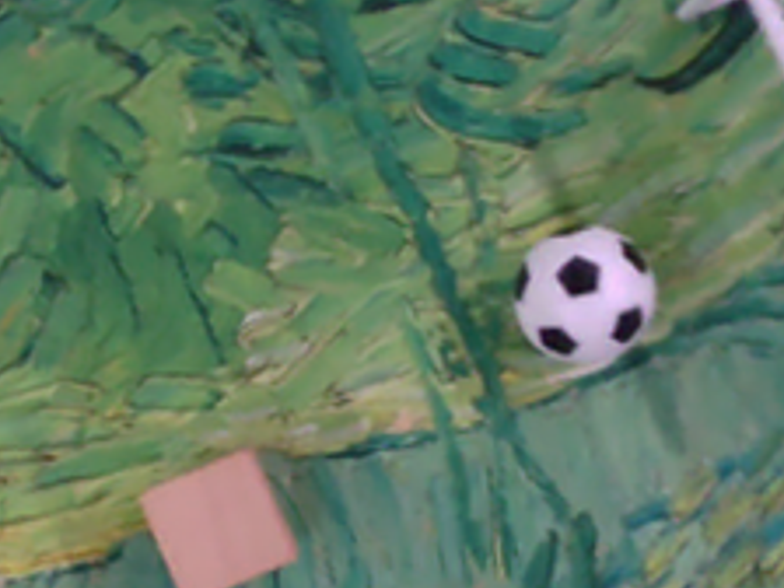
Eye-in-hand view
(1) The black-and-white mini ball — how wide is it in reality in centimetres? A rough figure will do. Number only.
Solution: 3
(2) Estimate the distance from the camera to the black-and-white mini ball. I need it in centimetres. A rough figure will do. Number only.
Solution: 39
